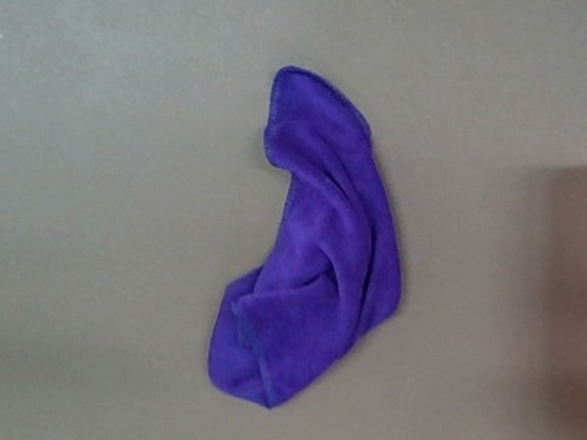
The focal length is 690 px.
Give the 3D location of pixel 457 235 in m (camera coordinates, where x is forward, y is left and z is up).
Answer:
(0.528, -0.129, -0.012)

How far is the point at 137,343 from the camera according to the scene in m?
0.585

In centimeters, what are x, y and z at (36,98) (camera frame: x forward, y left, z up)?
(56.9, 19.2, 9.0)

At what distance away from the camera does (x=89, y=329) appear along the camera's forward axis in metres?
0.590

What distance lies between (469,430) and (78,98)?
40.7 centimetres

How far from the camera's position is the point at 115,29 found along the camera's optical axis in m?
0.551

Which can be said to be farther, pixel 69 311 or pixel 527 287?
pixel 69 311

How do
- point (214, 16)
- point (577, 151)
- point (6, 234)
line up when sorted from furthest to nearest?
point (6, 234) > point (214, 16) > point (577, 151)

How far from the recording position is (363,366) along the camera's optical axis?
1.823 feet

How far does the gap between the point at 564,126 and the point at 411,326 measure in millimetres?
197

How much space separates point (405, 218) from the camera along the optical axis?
53.4cm

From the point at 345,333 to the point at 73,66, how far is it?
0.943 feet

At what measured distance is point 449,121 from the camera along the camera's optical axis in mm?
518

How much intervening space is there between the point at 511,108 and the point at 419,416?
0.260m

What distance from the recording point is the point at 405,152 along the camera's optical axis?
527 mm

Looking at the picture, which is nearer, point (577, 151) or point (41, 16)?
point (577, 151)

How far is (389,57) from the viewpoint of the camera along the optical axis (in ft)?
1.704

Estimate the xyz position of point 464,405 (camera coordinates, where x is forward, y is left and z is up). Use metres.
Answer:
(0.545, -0.141, -0.154)

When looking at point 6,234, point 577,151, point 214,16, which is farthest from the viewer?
point 6,234

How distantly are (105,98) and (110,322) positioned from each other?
178mm

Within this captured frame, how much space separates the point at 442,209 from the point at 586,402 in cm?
20.1

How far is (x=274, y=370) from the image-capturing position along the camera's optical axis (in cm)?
54.5

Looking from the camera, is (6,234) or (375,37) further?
(6,234)
